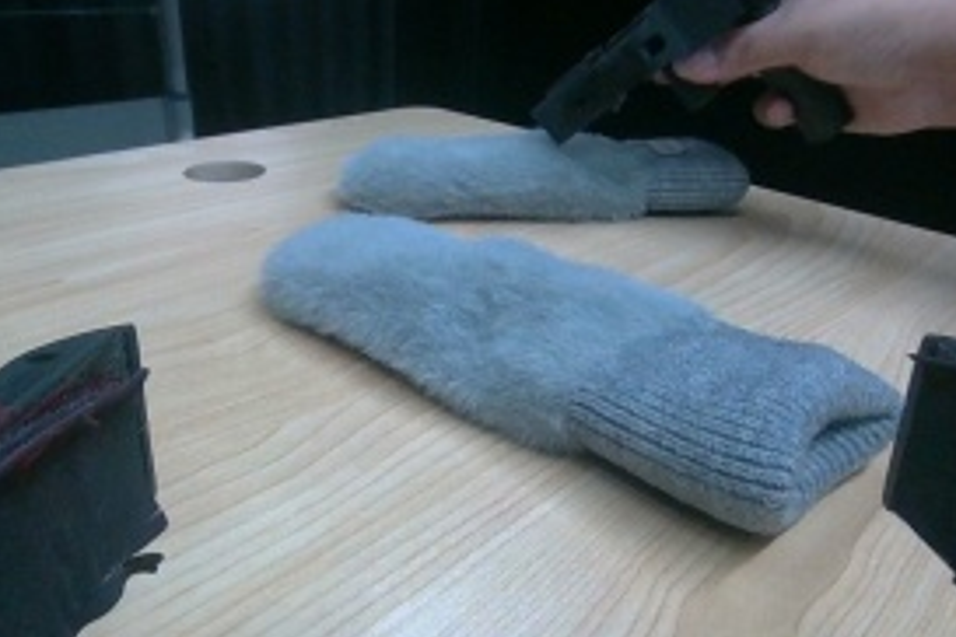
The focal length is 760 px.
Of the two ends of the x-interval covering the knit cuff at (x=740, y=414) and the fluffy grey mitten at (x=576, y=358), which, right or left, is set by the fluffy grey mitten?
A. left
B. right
A
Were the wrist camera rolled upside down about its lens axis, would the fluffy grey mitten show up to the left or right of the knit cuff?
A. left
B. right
B
